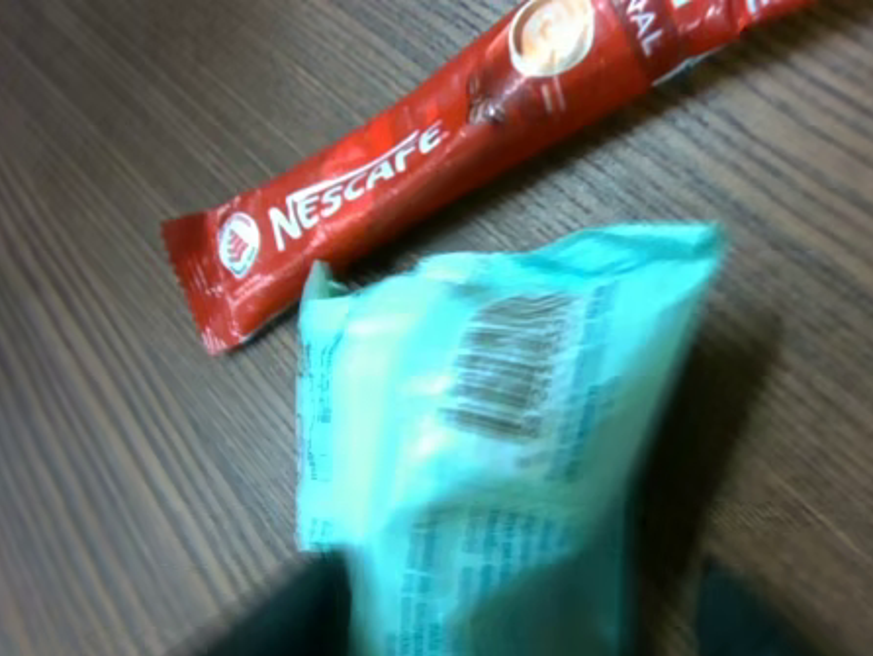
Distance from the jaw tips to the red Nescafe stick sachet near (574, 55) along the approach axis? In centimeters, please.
4.6

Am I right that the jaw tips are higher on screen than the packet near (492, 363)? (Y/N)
N

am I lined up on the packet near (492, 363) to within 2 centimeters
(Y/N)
N

